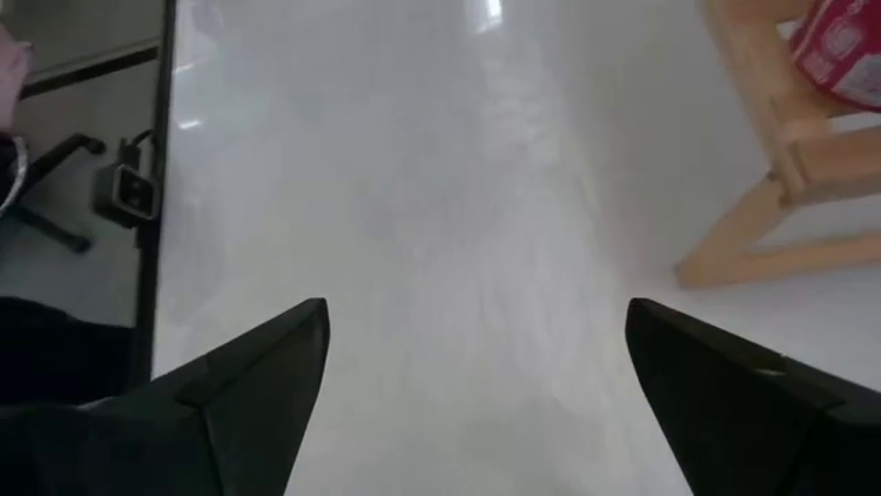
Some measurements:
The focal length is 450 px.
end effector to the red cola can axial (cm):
8.6
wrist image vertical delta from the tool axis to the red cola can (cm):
7.0 up
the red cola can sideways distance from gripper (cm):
13.5 to the right
